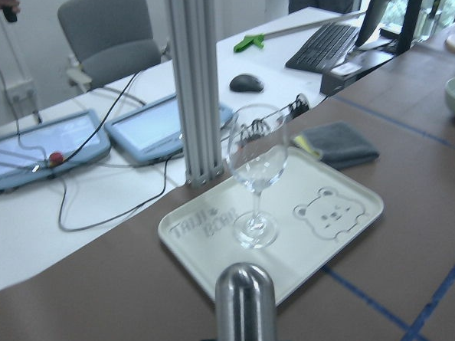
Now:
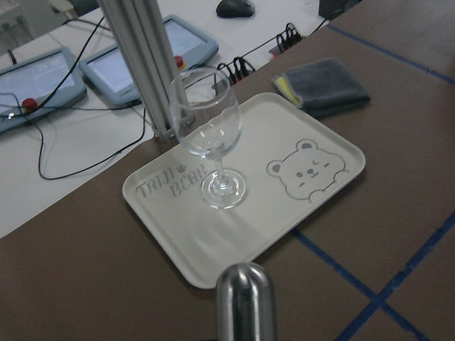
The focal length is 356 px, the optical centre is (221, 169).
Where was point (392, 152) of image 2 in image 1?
[405, 199]
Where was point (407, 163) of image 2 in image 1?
[421, 209]
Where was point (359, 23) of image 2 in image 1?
[360, 96]
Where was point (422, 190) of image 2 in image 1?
[438, 232]
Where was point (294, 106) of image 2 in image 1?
[314, 159]
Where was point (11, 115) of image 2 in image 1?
[36, 167]
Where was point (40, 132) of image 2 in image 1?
[64, 186]
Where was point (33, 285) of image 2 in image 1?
[69, 319]
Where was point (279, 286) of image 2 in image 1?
[318, 318]
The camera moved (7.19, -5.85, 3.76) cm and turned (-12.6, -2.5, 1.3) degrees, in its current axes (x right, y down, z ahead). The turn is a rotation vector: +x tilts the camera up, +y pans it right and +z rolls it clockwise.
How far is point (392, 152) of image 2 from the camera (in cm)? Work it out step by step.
Match in image 1: (405, 199)
Lens distortion: small
Corrected for the turn = (405, 199) rotated by (12.6, 2.5, -1.3) degrees = (426, 116)
Disparity in y = 116 - 152 = -36 px
Pixels from centre = 116 - 169 = -53 px
Depth = (focal length * move down - pixels from centre * move ahead) / disparity = (356 * (-5.85) - (-53) * 3.76) / (-36) = (-2082.6 - (-199.28)) / (-36) = -1883.32 / (-36) = 52.3 cm
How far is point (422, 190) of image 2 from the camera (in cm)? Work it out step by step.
Match in image 1: (438, 232)
Lens distortion: small
Corrected for the turn = (438, 232) rotated by (12.6, 2.5, -1.3) degrees = (457, 149)
Disparity in y = 149 - 190 = -41 px
Pixels from centre = 149 - 169 = -20 px
Depth = (focal length * move down - pixels from centre * move ahead) / disparity = (356 * (-5.85) - (-20) * 3.76) / (-41) = (-2082.6 - (-75.2)) / (-41) = -2007.4 / (-41) = 49.0 cm
